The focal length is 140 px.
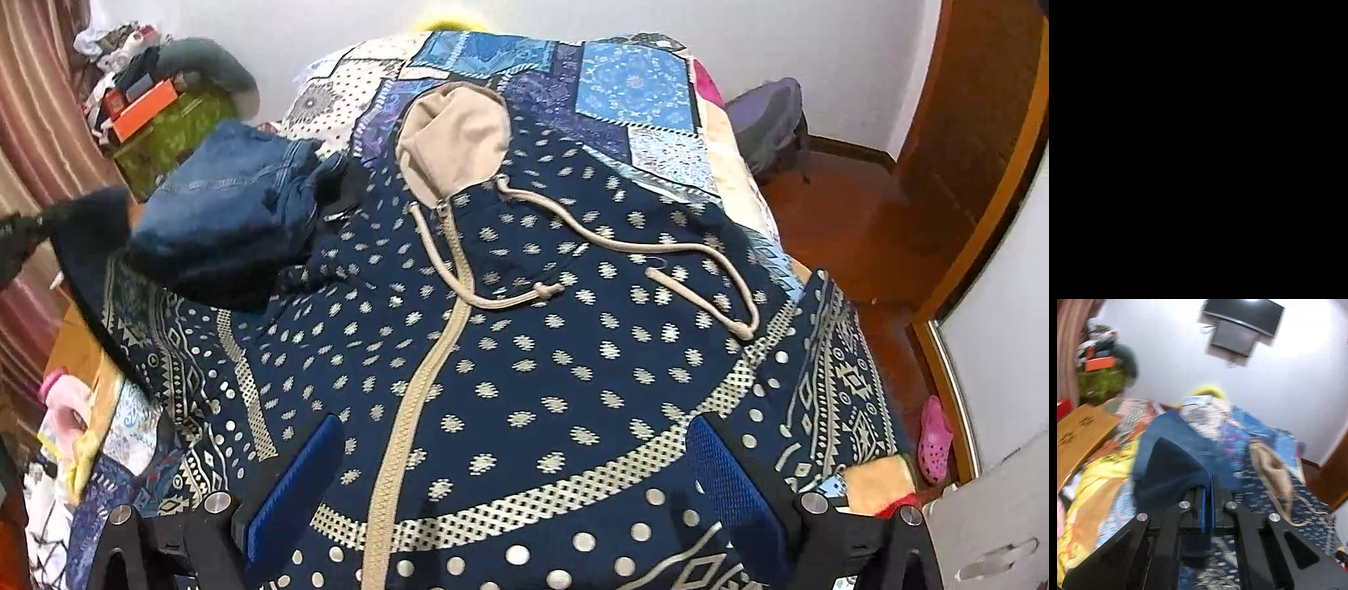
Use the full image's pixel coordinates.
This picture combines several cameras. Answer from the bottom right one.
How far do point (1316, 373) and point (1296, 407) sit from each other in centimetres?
52.6

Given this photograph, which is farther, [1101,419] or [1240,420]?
[1240,420]

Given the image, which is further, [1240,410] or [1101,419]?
[1240,410]

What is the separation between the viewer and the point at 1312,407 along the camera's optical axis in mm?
1267

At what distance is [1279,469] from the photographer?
0.363 metres

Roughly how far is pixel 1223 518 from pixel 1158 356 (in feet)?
5.003

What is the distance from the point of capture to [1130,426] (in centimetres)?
71.5

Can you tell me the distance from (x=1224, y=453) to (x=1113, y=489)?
318 millimetres

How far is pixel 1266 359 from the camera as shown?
3.538 feet

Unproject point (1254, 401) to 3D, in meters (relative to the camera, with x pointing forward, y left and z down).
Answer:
(1.363, -0.559, -0.465)

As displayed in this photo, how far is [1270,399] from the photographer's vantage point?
4.329 feet

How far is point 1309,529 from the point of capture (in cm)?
24.4

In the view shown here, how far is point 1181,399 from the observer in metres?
1.436

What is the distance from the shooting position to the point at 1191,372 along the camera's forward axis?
1.252 m

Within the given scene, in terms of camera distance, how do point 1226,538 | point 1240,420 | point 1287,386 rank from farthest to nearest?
1. point 1287,386
2. point 1240,420
3. point 1226,538

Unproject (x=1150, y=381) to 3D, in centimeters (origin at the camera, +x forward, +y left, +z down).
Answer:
(132.2, 57.5, -69.2)

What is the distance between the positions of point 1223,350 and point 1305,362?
93.8cm
